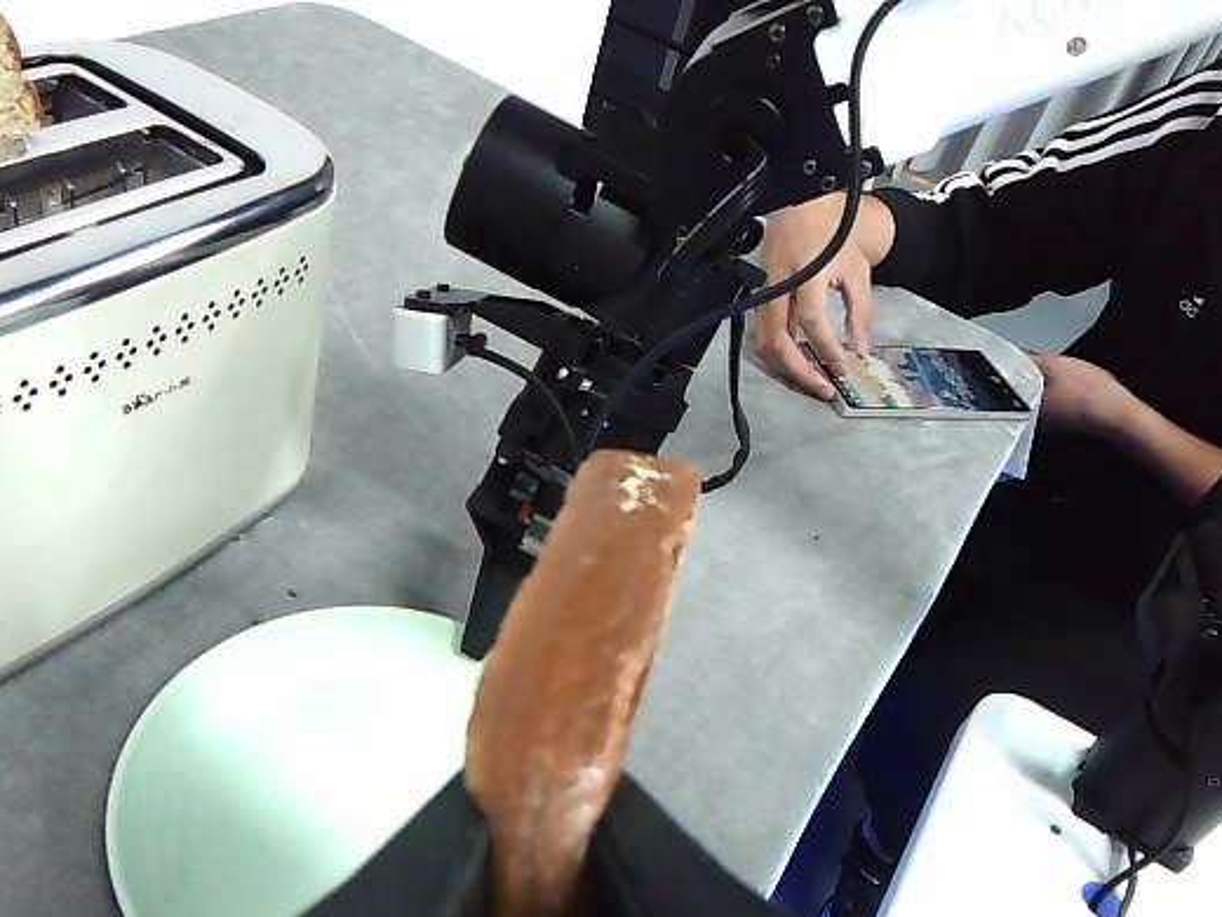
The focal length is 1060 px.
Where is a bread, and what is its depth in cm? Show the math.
Position in the image: (572, 659)
Edge pixels: (465, 770), (610, 799)
Apparent span = sqrt((610 - 465)**2 + (799 - 770)**2) = 148 px
Actual span ~ 1.5 cm
Depth = focal length * actual span / apparent span = 1060 * 1.5 / 148 = 10.7 cm
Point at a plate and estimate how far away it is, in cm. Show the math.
Position in the image: (304, 739)
Edge pixels: (115, 890), (455, 626)
Apparent span = sqrt((455 - 115)**2 + (890 - 626)**2) = 430 px
Actual span ~ 17.9 cm
Depth = focal length * actual span / apparent span = 1060 * 17.9 / 430 = 44.1 cm
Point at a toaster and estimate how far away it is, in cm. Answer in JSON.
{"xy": [43, 353], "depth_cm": 34.6}
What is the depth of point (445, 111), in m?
0.958
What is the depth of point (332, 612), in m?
0.479
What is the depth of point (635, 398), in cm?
42.2
